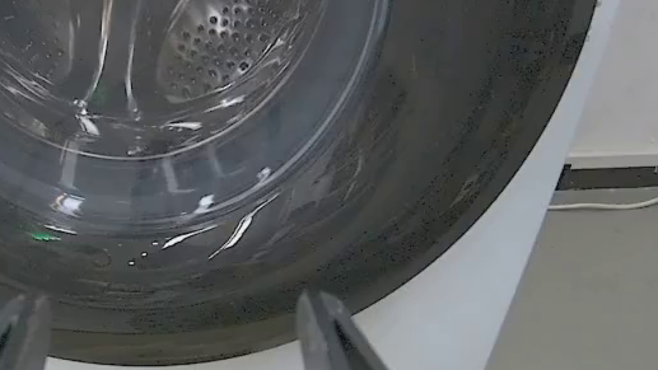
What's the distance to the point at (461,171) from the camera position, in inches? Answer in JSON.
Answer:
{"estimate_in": 15.6}
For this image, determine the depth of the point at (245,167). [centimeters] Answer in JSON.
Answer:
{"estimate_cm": 43.8}
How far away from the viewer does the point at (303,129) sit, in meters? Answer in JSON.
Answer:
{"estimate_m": 0.433}
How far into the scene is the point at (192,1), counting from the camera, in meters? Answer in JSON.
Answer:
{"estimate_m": 0.399}
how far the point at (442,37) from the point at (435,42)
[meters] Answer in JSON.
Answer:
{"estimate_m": 0.004}
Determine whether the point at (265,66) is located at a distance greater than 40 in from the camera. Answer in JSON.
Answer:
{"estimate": false}
